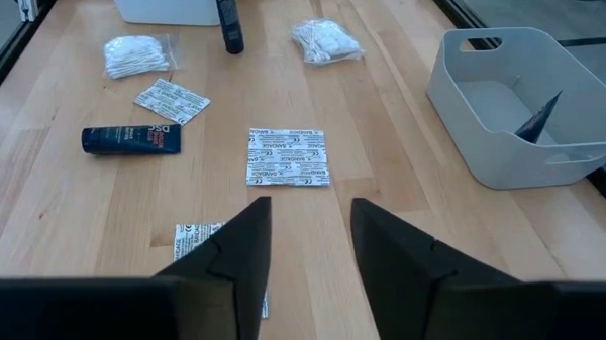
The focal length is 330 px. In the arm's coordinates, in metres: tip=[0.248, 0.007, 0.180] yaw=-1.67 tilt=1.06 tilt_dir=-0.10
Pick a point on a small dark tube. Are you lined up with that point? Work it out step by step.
Small dark tube: at (129, 139)
Going straight down, the gripper lands: below the image
Offset right in the image ≈ -0.183 m
Offset up in the image ≈ 0.195 m
Image right, in the arm's axes = (cos(yaw), sin(yaw)) = (cos(-1.67), sin(-1.67)) = (-0.099, -0.995)
Image up, in the arm's axes = (-sin(yaw), cos(yaw)) = (0.995, -0.099)
Move = offset right * image right + offset up * image up = -0.183 * (-0.099, -0.995) + 0.195 * (0.995, -0.099) = (0.212, 0.163) m
New position = tip + move = (0.248, 0.007) + (0.212, 0.163) = (0.460, 0.170) m
Distance to move = sqrt(0.212^2 + 0.163^2) = 0.267 m
Lined up (within 0.02 m)? 0.267 >= 0.02, so no
